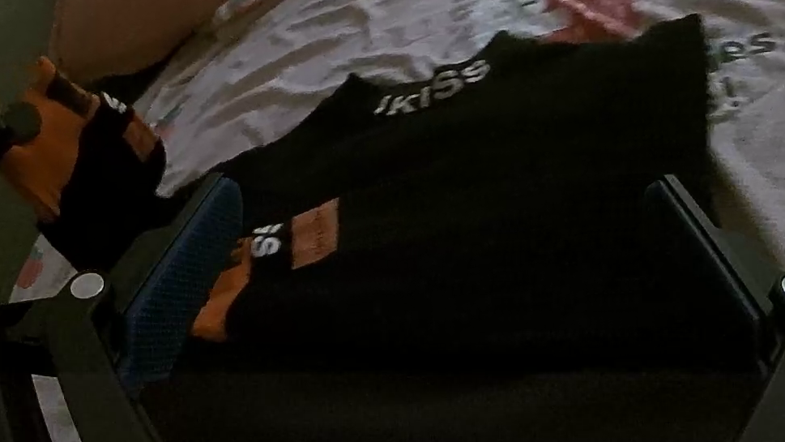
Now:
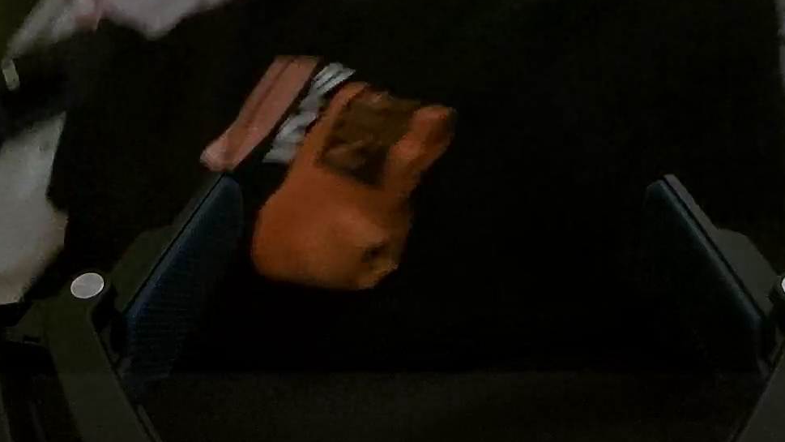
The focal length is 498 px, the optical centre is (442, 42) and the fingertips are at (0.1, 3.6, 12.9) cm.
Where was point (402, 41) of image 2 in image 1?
[421, 165]
